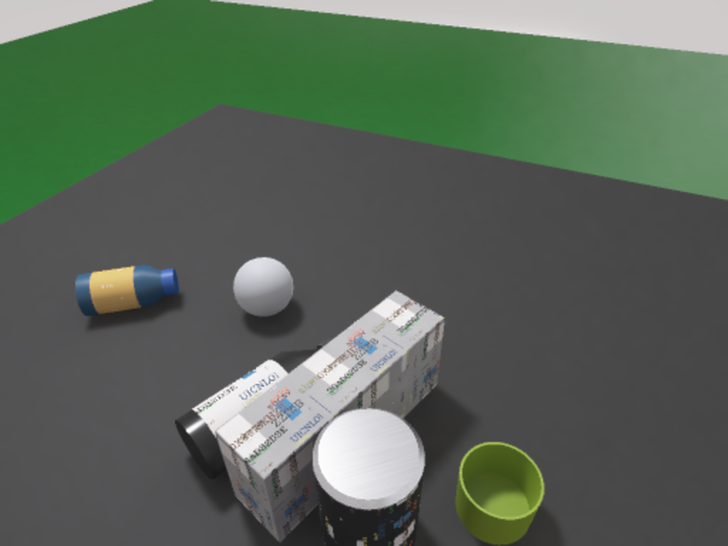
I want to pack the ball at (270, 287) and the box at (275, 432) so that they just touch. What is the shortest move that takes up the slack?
~12.6 centimetres
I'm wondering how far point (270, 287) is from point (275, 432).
~21.5 centimetres
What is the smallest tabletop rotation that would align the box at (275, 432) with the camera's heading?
~43 deg
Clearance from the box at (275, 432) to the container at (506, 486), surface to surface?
~7.6 centimetres
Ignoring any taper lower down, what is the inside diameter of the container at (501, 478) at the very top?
~5.9 centimetres
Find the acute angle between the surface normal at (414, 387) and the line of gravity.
~90 deg
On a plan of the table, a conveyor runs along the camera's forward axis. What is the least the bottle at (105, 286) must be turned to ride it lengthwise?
~77 deg
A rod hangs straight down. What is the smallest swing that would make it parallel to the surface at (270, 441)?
~90 deg
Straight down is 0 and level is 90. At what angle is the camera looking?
~51 deg
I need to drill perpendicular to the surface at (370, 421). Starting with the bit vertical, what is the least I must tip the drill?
~0 deg
